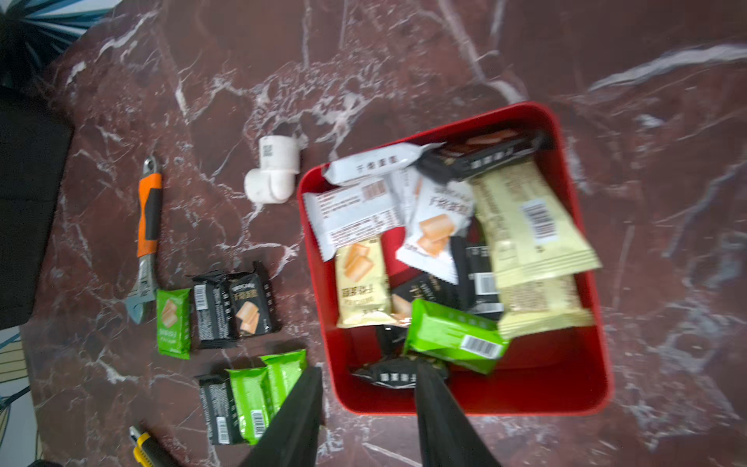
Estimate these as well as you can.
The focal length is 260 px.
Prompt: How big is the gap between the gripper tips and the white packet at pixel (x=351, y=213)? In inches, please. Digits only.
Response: 5.7

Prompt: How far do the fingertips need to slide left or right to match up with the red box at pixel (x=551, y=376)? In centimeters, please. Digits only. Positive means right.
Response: +13.8

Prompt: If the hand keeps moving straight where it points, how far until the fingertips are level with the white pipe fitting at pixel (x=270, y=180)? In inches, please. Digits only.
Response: 7.0

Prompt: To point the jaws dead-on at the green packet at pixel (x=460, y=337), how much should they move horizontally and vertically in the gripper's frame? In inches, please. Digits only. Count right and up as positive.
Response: [+2.7, -2.7]

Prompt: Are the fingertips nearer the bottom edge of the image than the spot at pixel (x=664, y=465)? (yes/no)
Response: no

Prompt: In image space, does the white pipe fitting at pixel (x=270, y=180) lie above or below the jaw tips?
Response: above

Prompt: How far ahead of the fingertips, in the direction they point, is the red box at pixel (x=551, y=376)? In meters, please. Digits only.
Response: 0.069

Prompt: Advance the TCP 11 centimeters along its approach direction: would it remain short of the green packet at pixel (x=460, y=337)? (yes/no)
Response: no

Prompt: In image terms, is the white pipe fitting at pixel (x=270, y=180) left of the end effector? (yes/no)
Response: yes

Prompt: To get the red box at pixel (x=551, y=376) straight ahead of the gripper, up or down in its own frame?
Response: down

